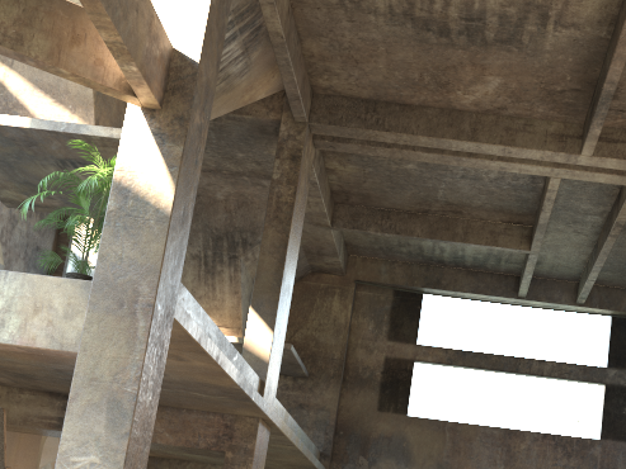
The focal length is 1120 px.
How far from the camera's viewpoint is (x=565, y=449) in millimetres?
25899

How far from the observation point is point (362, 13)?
16.2 m

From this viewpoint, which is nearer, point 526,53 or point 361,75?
point 526,53

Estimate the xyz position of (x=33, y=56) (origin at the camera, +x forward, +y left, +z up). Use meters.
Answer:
(10.42, 2.44, 1.55)

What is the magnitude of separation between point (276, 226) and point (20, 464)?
6.23m

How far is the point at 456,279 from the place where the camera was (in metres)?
27.2

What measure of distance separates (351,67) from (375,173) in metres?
4.44

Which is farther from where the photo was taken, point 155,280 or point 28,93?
point 28,93

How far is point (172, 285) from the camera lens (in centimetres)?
1095

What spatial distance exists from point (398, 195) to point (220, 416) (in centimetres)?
739

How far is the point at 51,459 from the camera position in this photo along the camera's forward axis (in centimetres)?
2067

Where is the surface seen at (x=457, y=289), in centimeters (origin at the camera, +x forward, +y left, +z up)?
(2708, -353, -134)

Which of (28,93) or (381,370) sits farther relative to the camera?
(381,370)

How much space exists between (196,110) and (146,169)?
80cm

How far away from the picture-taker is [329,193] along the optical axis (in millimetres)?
23170

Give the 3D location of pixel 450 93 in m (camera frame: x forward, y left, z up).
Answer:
(18.08, -2.21, 2.26)

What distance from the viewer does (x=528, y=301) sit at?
26834mm

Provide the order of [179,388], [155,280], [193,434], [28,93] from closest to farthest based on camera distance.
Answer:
1. [155,280]
2. [28,93]
3. [179,388]
4. [193,434]

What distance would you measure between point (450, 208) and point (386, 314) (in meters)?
4.96

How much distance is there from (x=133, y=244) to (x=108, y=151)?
3.41 meters

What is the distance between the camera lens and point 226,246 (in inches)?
937

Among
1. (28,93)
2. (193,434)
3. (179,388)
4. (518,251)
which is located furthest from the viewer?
(518,251)

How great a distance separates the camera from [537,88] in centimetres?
1738
